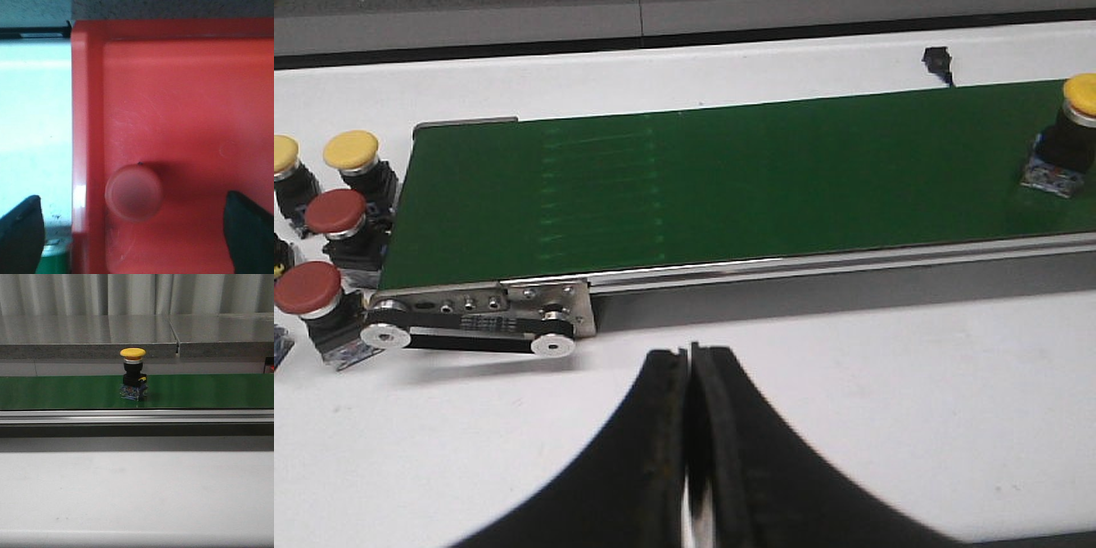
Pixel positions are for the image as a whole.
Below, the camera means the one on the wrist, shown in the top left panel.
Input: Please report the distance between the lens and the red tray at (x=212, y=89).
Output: 274 millimeters, roughly.
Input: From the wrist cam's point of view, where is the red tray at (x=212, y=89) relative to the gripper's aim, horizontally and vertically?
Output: Roughly 70 millimeters to the right and 15 millimeters up.
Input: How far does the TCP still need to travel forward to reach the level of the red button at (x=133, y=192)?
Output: Approx. 65 millimeters.
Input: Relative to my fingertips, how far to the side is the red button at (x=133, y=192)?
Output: Close to 3 millimeters to the left.
